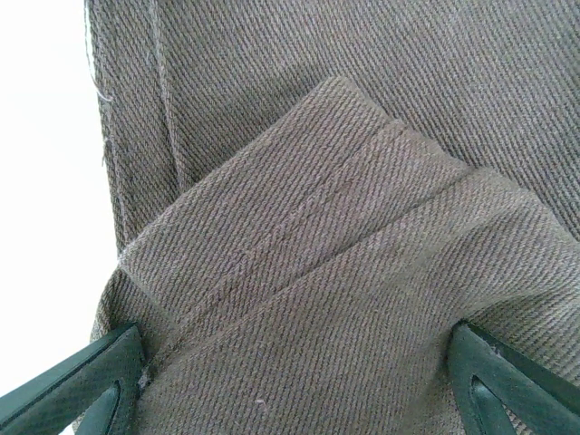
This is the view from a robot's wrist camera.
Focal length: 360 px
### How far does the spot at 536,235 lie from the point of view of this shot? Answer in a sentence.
From where the picture was taken, the spot at 536,235 is about 0.088 meters away.

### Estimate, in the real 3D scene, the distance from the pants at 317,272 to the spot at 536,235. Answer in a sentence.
The spot at 536,235 lies at a distance from the pants at 317,272 of about 0.056 meters.

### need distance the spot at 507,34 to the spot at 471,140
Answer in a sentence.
In the real scene, the spot at 507,34 and the spot at 471,140 are separated by 0.030 meters, point to point.

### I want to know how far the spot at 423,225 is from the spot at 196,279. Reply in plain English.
Straight-line distance, the spot at 423,225 to the spot at 196,279: 0.059 meters.

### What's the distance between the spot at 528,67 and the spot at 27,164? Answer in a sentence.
As the crow flies, the spot at 528,67 to the spot at 27,164 is 0.162 meters.

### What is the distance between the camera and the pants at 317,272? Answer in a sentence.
The camera sees the pants at 317,272 at a depth of 0.088 meters.

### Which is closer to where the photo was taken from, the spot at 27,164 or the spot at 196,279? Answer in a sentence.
Of the spot at 27,164 and the spot at 196,279, nearest the camera position is the spot at 196,279.

